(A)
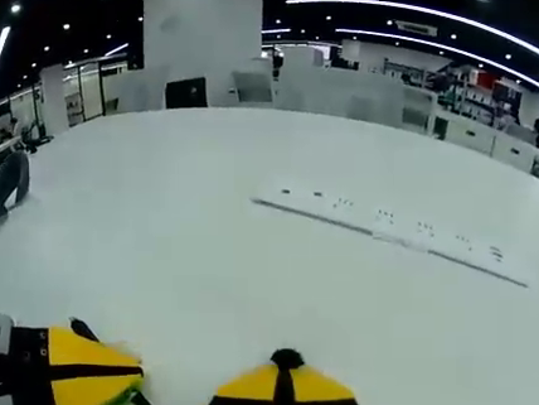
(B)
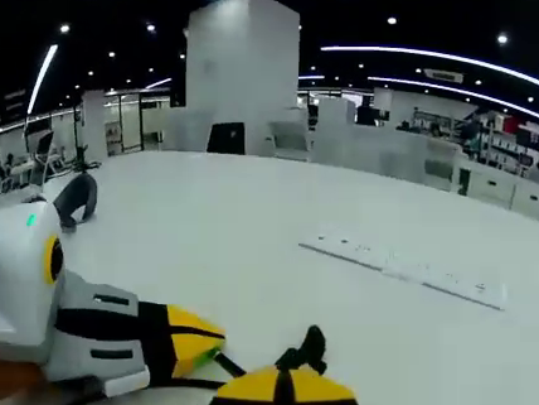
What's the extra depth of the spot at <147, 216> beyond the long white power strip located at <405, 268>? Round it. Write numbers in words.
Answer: seventeen centimetres
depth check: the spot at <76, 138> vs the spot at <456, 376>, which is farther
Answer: the spot at <76, 138>
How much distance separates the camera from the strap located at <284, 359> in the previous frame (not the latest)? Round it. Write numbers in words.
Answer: eleven centimetres
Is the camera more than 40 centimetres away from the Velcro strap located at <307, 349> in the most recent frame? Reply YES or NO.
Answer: NO
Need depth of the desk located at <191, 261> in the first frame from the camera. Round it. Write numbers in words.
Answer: eighteen centimetres
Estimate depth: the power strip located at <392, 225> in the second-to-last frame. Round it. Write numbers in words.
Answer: twenty-three centimetres
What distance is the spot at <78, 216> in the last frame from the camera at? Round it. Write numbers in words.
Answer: forty-six centimetres
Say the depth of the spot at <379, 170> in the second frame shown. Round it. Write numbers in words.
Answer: ninety-four centimetres
